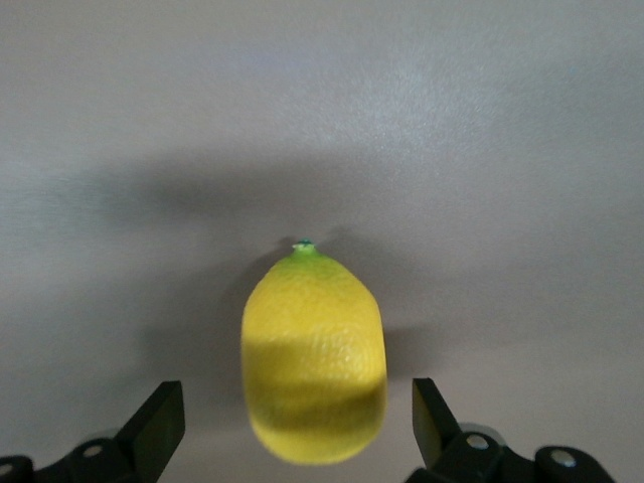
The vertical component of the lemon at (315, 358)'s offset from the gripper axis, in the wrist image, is 2.2 cm up.
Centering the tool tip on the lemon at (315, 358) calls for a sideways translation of 0.7 cm right.
